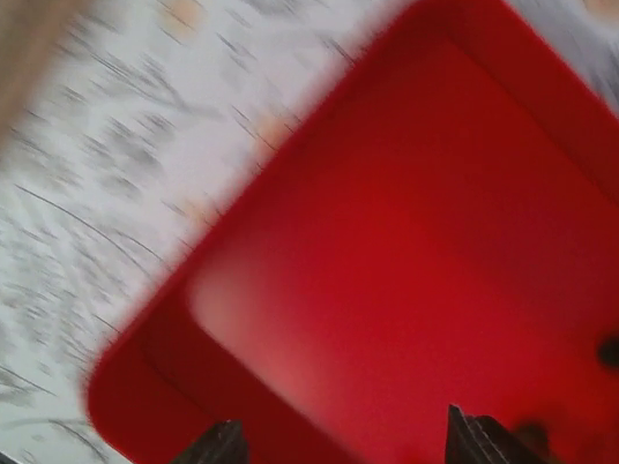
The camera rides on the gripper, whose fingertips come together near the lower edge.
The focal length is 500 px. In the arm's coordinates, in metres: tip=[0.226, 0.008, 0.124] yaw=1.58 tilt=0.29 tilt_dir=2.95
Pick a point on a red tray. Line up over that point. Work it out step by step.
Red tray: pixel (461, 232)
Where the gripper would land: (344, 307)
Offset right in the picture: about 0.049 m
Offset up in the picture: about 0.032 m
Picture right, in the arm's axes = (cos(yaw), sin(yaw)) = (cos(1.58), sin(1.58)) = (-0.009, 1.000)
Picture up, in the arm's axes = (-sin(yaw), cos(yaw)) = (-1.000, -0.009)
Move = offset right * picture right + offset up * picture up = 0.049 * (-0.009, 1.000) + 0.032 * (-1.000, -0.009) = (-0.032, 0.049) m
New position = tip + move = (0.226, 0.008) + (-0.032, 0.049) = (0.194, 0.057) m
Distance to move = sqrt((-0.032)^2 + 0.049^2) = 0.059 m
Lined up to begin with (within 0.02 m)? 0.059 >= 0.02, so no
